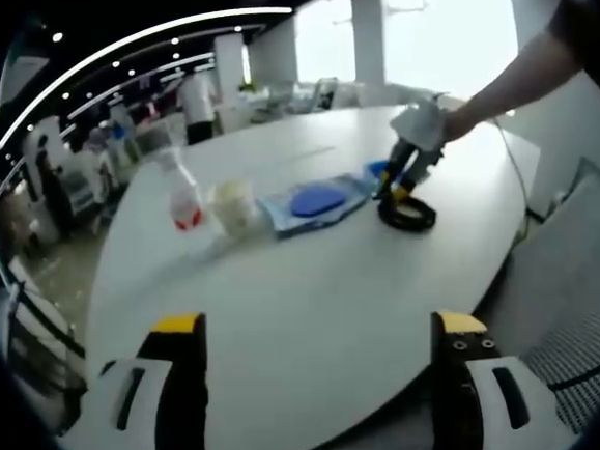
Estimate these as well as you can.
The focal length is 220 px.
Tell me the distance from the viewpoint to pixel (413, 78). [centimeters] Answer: 194.4 cm.
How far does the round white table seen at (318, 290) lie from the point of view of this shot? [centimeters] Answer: 26.8 cm.
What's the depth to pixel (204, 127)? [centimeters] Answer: 233.4 cm.
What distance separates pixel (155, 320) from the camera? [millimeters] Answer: 240 mm.
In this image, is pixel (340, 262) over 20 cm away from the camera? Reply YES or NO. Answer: YES.
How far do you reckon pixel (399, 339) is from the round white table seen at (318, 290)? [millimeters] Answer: 117 mm.
